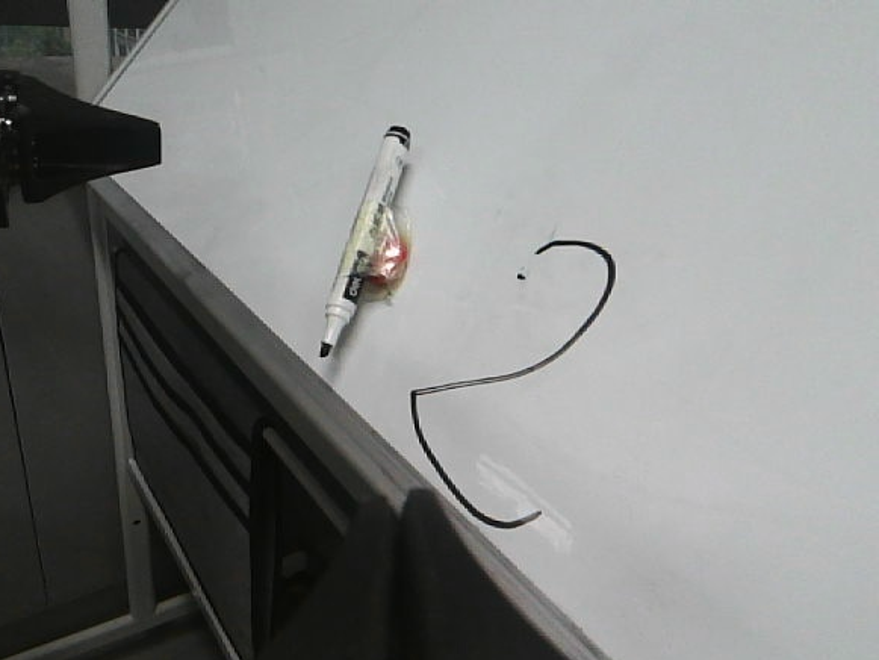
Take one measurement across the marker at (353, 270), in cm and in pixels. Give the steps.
Actual size: about 13.2 cm
Opposite edges: (325, 356), (401, 127)
Size in the image = sqrt((401 - 325)^2 + (356 - 127)^2) = 241 px
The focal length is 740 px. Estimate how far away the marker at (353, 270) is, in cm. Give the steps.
Depth = focal length * actual size / size in the image = 740 * 13.2 / 241 = 40.5 cm
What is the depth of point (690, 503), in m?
0.249
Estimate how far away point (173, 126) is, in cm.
65.5
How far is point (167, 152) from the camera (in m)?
0.641
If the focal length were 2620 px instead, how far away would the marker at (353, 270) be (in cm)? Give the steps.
Depth = focal length * actual size / size in the image = 2620 * 13.2 / 241 = 143.5 cm
